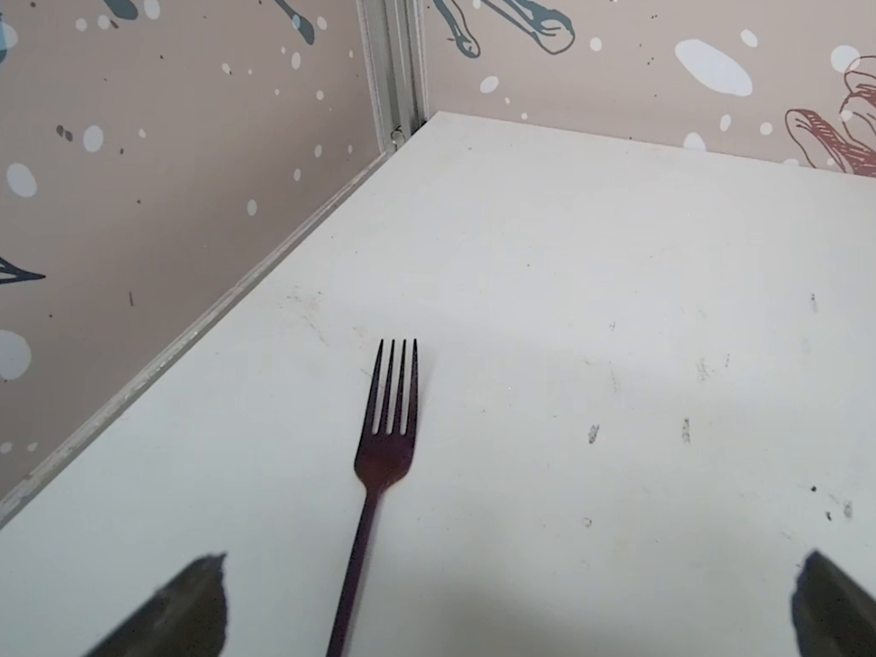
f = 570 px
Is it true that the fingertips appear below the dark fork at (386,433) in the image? Yes
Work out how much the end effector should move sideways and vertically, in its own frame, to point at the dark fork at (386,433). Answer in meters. Left 0.055 m, then down 0.088 m
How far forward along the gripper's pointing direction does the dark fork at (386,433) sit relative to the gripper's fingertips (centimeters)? ~12.7 cm
